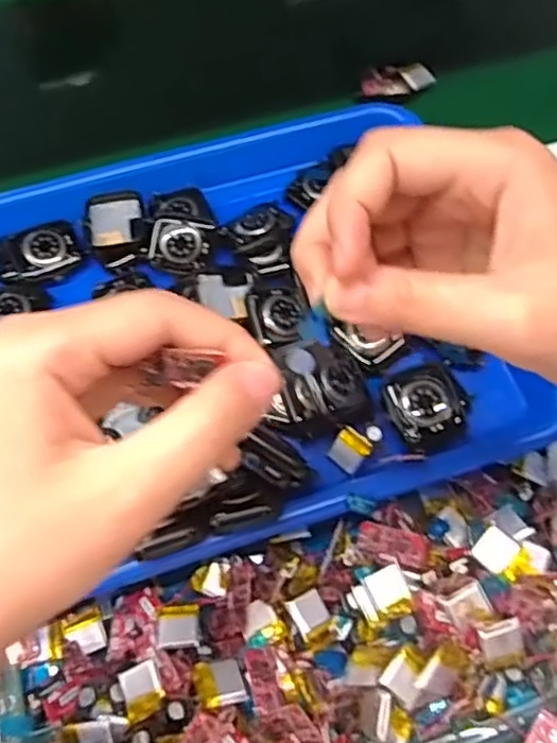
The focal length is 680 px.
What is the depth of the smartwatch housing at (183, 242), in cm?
41.0
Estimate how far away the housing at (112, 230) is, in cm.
41.7
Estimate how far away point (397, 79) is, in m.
0.50
